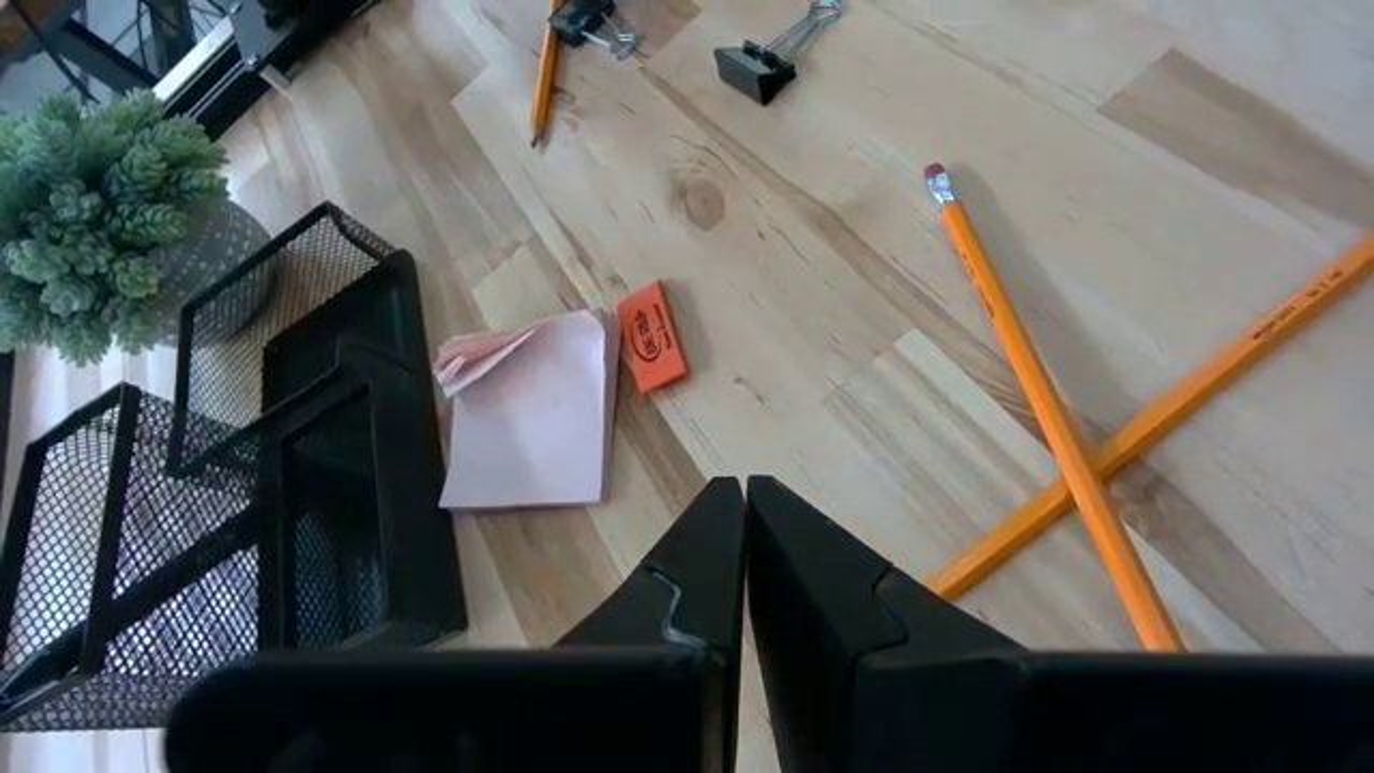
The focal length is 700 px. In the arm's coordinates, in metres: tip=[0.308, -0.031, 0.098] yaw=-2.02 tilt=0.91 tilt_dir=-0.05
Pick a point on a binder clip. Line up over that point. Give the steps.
Binder clip: at (756, 65)
Where the gripper would land: (905, 616)
Offset right in the image ≈ -0.027 m
Offset up in the image ≈ 0.227 m
Image right, in the arm's axes = (cos(yaw), sin(yaw)) = (cos(-2.02), sin(-2.02)) = (-0.434, -0.901)
Image up, in the arm's axes = (-sin(yaw), cos(yaw)) = (0.901, -0.434)
Move = offset right × image right + offset up × image up = -0.027 × (-0.434, -0.901) + 0.227 × (0.901, -0.434) = (0.216, -0.074) m
Goal = tip + move = (0.308, -0.031) + (0.216, -0.074) = (0.524, -0.105) m
Length of the move = √(0.216² + (-0.074)²) = 0.228 m
Lined up before the move (within 0.02 m)? 0.228 ≥ 0.02, so no
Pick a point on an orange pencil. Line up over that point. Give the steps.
Orange pencil: at (542, 106)
Where the gripper would land: (905, 616)
Offset right in the image ≈ -0.150 m
Offset up in the image ≈ 0.270 m
Image right, in the arm's axes = (cos(yaw), sin(yaw)) = (cos(-2.02), sin(-2.02)) = (-0.434, -0.901)
Image up, in the arm's axes = (-sin(yaw), cos(yaw)) = (0.901, -0.434)
Move = offset right × image right + offset up × image up = -0.150 × (-0.434, -0.901) + 0.270 × (0.901, -0.434) = (0.308, 0.018) m
Goal = tip + move = (0.308, -0.031) + (0.308, 0.018) = (0.616, -0.013) m
Length of the move = √(0.308² + 0.018²) = 0.309 m
Lined up before the move (within 0.02 m)? 0.309 ≥ 0.02, so no
